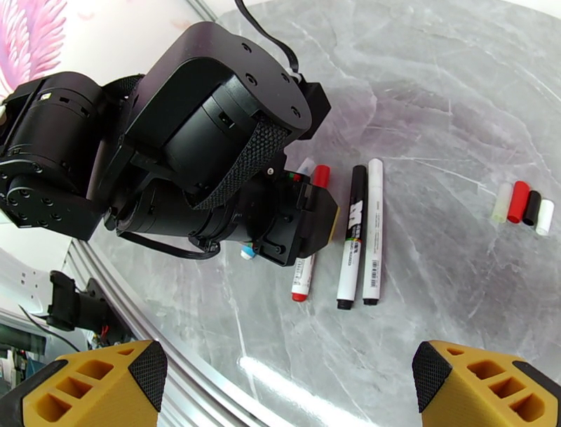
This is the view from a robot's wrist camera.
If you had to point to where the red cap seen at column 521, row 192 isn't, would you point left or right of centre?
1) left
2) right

1

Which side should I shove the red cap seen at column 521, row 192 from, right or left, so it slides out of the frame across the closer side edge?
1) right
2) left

2

